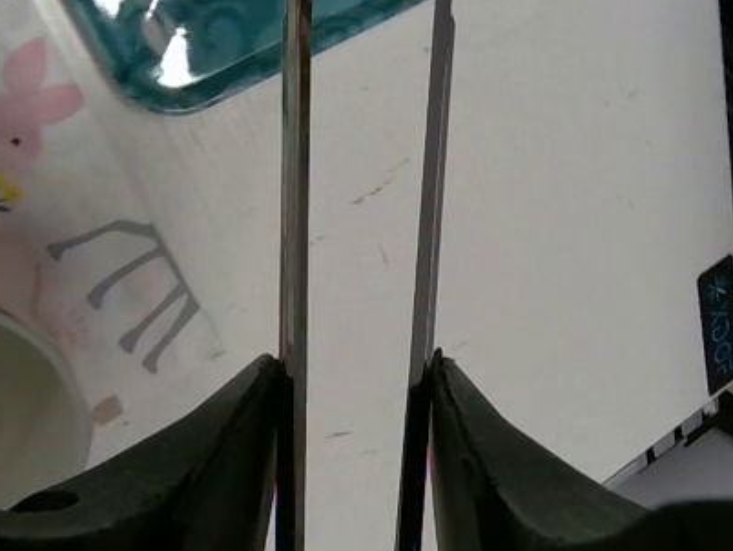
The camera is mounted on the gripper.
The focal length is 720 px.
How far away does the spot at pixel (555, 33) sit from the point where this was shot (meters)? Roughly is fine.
about 0.35 m

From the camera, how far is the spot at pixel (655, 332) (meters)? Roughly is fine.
about 0.46 m

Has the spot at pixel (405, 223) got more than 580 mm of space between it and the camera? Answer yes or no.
no

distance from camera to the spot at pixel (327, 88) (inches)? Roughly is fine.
about 12 in

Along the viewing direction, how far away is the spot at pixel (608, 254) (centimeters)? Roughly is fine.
about 42 cm

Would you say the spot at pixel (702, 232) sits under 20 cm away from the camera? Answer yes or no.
no

